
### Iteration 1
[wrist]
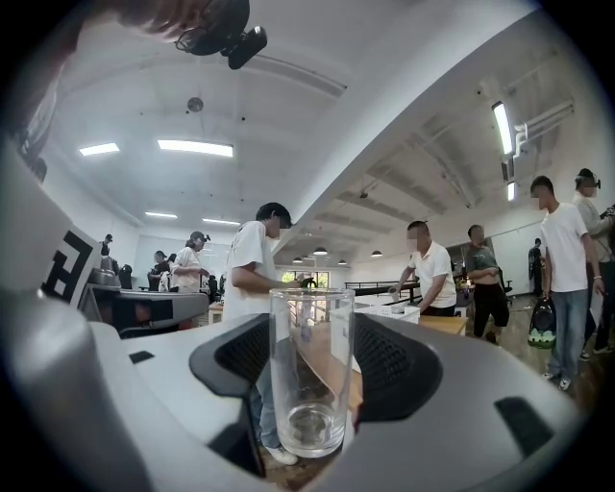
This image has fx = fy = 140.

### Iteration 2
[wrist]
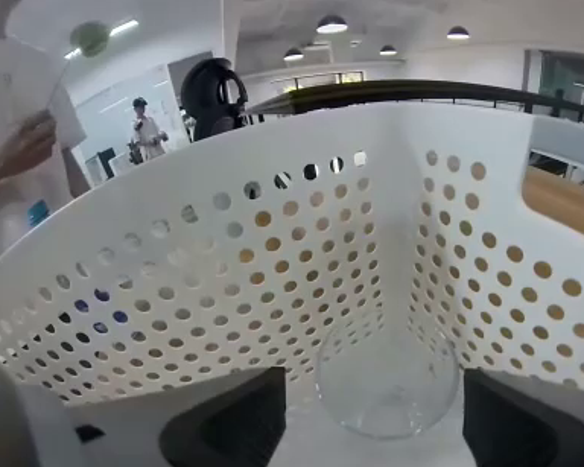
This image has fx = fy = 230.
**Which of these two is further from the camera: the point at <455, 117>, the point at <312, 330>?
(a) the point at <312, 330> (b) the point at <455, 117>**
a

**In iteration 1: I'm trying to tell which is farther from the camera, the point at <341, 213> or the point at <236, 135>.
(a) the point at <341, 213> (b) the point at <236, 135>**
a

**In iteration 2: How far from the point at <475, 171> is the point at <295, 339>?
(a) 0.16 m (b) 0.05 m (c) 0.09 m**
a

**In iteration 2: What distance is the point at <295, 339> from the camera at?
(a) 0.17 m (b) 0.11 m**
a

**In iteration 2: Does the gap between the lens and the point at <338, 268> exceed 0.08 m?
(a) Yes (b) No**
a

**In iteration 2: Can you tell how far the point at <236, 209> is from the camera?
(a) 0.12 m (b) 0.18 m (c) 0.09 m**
a

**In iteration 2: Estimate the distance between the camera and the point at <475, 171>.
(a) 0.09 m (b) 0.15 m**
a

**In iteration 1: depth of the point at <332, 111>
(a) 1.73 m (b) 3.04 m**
a

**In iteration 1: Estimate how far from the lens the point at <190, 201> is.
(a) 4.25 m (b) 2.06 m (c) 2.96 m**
a

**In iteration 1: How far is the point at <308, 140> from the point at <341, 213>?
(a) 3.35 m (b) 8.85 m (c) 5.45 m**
a

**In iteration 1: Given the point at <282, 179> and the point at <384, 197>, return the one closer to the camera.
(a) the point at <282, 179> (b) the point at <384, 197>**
a

